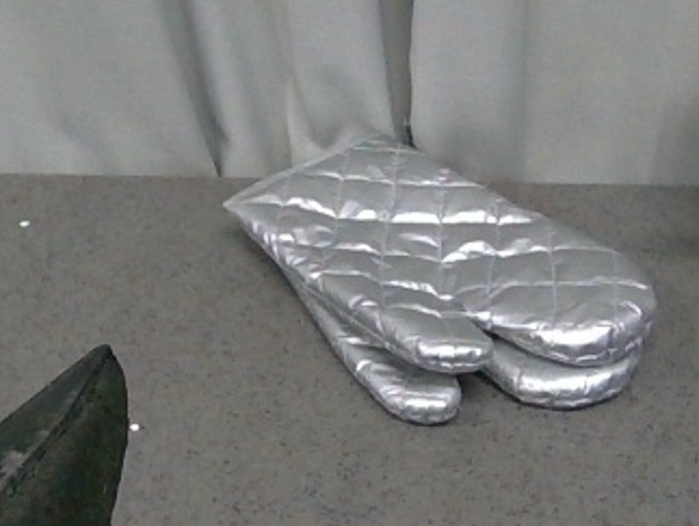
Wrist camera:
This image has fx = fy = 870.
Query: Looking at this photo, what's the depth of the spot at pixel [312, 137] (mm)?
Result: The depth is 662 millimetres.
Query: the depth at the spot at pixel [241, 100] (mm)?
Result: About 656 millimetres from the camera.
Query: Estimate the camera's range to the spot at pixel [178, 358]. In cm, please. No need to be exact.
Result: The spot at pixel [178, 358] sits about 52 centimetres away.
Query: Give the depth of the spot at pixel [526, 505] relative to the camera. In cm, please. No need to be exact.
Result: Close to 43 centimetres.
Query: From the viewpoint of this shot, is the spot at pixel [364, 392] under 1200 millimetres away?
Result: Yep
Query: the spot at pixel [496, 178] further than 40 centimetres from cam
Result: Yep
